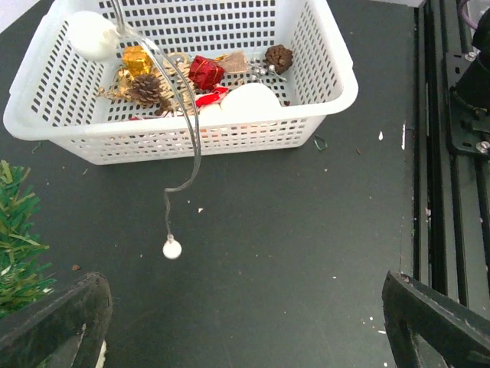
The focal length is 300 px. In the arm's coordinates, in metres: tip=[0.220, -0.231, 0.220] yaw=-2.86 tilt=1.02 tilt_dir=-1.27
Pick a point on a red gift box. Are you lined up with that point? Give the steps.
Red gift box: pixel (205, 73)
Spot straight below the gripper: (257, 349)
Offset right in the image ~ -0.064 m
Offset up in the image ~ 0.319 m
Image right, in the arm's axes = (cos(yaw), sin(yaw)) = (cos(-2.86), sin(-2.86)) = (-0.961, -0.278)
Image up, in the arm's axes = (-sin(yaw), cos(yaw)) = (0.278, -0.961)
Move = offset right * image right + offset up * image up = -0.064 * (-0.961, -0.278) + 0.319 * (0.278, -0.961) = (0.150, -0.289) m
New position = tip + move = (0.220, -0.231) + (0.150, -0.289) = (0.370, -0.520) m
Distance to move = sqrt(0.150**2 + (-0.289)**2) = 0.326 m
Lined up (within 0.02 m)? 0.326 >= 0.02, so no
